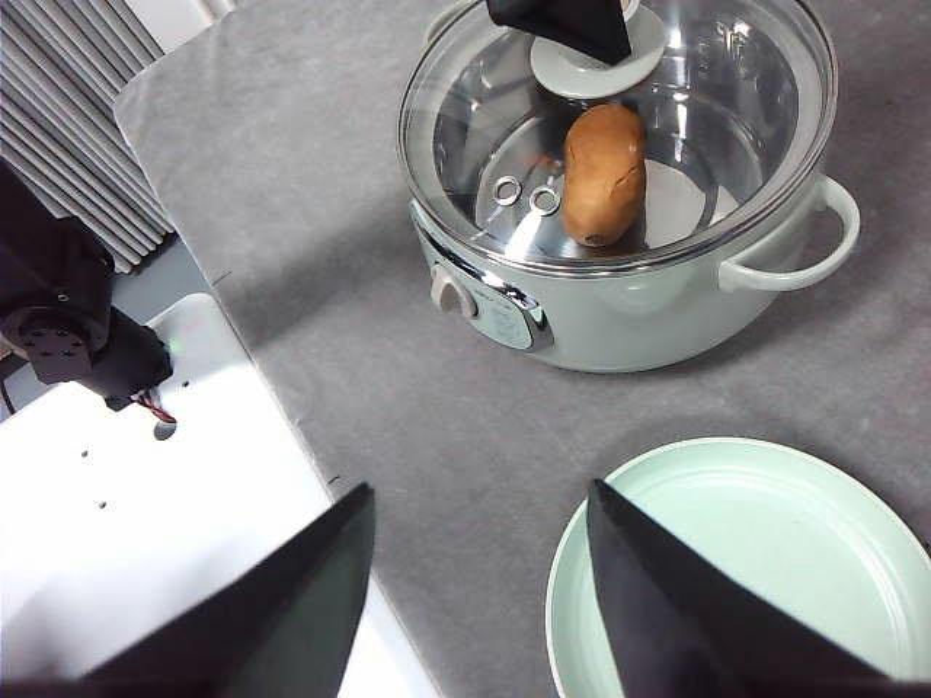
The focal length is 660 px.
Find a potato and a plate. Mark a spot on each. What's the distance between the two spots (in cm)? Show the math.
Potato: pixel (605, 141), depth ≈ 40.2 cm
Plate: pixel (787, 524), depth ≈ 37.3 cm
Offset across the image ≈ 24.5 cm
Depth offset = 40.2 − 37.3 = 2.9 cm
Total distance = √(offset across the image² + depth offset²) = √(24.5² + 2.9²) = 24.7 cm
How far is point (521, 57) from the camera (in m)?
0.448
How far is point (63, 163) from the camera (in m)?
1.397
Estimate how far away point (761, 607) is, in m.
0.081
